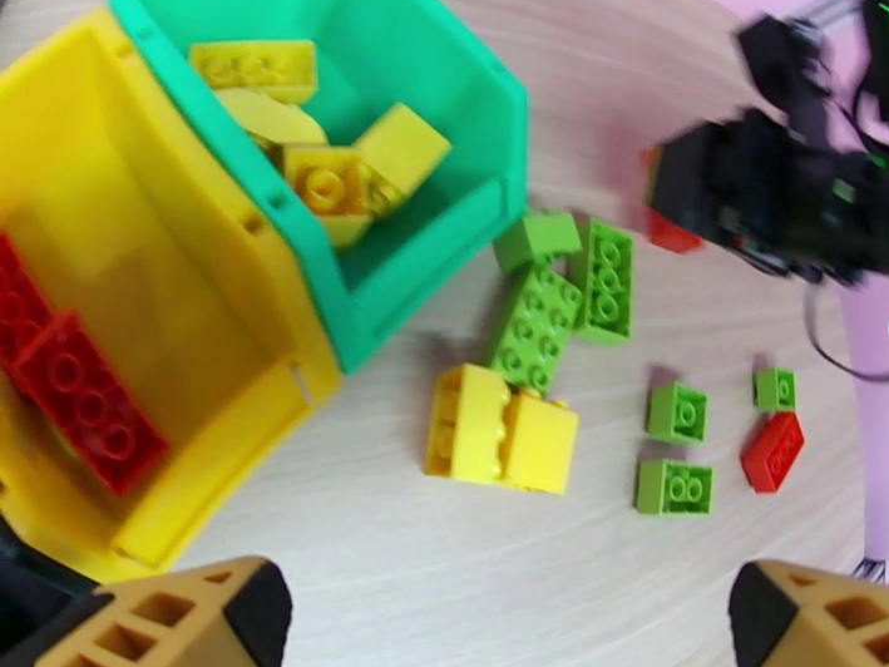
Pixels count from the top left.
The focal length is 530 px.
Q1. Turn the picture a quarter turn counterclockwise: would the yellow brick at (401, 148) be below or above the red lego at (768, 460)?
A1. below

Q2. With a horizontal ruler's zero at the left edge of the photo, which has the smaller reading, the red lego at (768, 460) or the yellow brick at (401, 148)?
A2. the yellow brick

Q3. In a depth map where nearer surfaces are rendered brighter, which of the yellow brick at (401, 148) or the red lego at (768, 460) would appear darker?
A3. the red lego

Q4. If the picture loses rows of pixels from its bottom, does the red lego at (768, 460) outlast the yellow brick at (401, 148)?
A4. no

